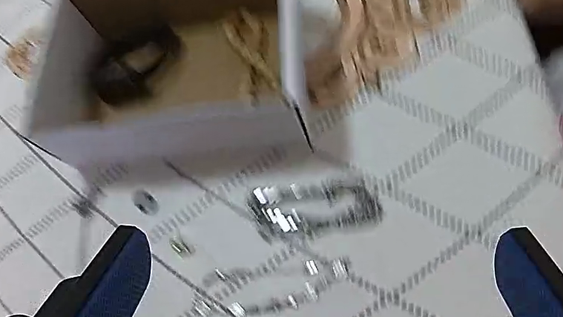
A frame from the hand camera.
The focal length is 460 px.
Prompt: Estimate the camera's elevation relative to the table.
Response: 276 mm

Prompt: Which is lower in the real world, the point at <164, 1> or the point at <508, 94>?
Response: the point at <508, 94>

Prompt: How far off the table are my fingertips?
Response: 144 mm

